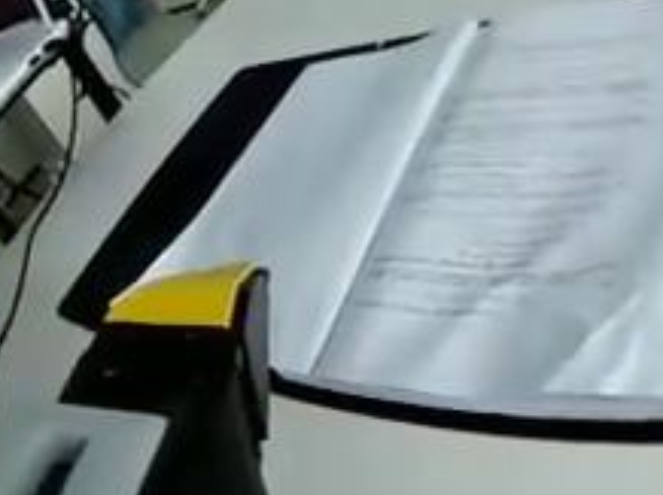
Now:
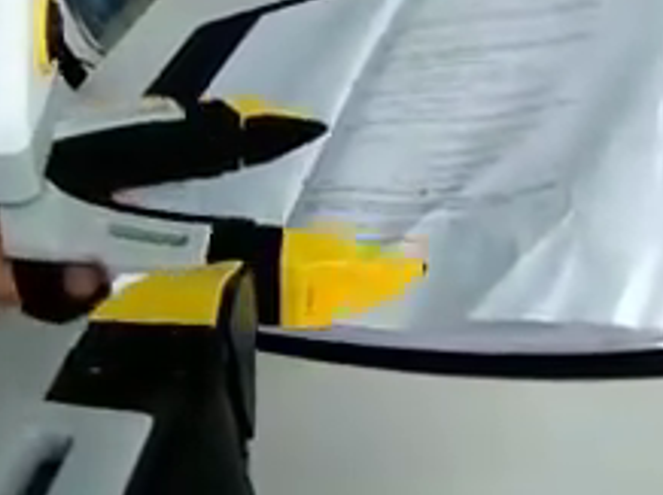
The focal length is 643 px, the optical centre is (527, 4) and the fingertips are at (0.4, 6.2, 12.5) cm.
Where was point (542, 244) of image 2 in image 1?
[609, 323]
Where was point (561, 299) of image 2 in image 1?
[627, 374]
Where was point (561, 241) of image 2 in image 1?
[627, 321]
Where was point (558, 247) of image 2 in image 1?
[624, 326]
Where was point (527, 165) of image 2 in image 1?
[591, 245]
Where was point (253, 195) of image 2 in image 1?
[314, 259]
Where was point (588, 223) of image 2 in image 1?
[652, 304]
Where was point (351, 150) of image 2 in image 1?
[412, 220]
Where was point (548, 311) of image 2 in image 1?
[616, 385]
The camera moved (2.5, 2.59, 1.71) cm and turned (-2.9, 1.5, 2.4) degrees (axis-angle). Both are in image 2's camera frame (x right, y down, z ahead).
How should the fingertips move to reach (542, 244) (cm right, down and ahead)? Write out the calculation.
Match in image 1: (609, 323)
Lens distortion: too large to triangulate
Estimated depth ≈ 21.5 cm
Right of the camera ≈ 0.6 cm
Down from the camera ≈ 8.5 cm
From the fingertips = (right, down, depth) - fingertips = (0.6, 8.5, 21.5) - (0.4, 6.2, 12.5) = (0.2, 2.3, 9.0) cm
Between the fingers? no
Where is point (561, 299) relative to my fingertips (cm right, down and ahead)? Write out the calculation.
Match in image 1: (627, 374)
Lens distortion: too large to triangulate
Estimated depth ≈ 19.2 cm
Right of the camera ≈ 1.1 cm
Down from the camera ≈ 9.5 cm
From the fingertips = (right, down, depth) - fingertips = (1.1, 9.5, 19.2) - (0.4, 6.2, 12.5) = (0.7, 3.3, 6.7) cm
Between the fingers? no
